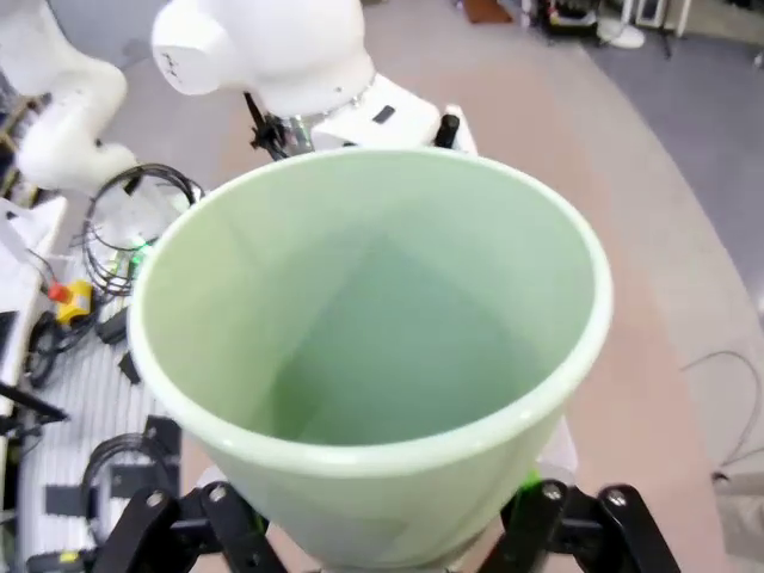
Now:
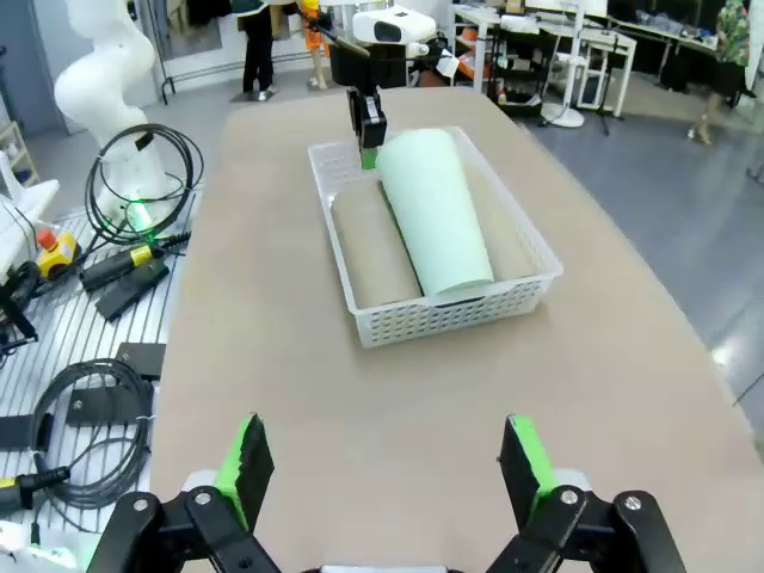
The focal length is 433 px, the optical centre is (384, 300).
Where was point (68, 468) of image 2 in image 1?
hidden
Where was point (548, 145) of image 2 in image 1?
[605, 68]
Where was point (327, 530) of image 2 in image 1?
out of view
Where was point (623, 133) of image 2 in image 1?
[686, 54]
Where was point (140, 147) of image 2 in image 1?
[130, 191]
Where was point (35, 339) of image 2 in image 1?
[63, 417]
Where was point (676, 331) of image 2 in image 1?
[703, 477]
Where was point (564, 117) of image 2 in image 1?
[622, 36]
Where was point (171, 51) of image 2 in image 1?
out of view
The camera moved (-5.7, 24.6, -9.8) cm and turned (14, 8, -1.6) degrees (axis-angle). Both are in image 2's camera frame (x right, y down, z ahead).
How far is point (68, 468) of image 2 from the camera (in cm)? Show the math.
In image 1: hidden, so can't triangulate
Depth ≈ 42.9 cm
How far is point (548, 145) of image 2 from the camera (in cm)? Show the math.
In image 1: (605, 68)
Lens distortion: too large to triangulate
Depth ≈ 258.5 cm
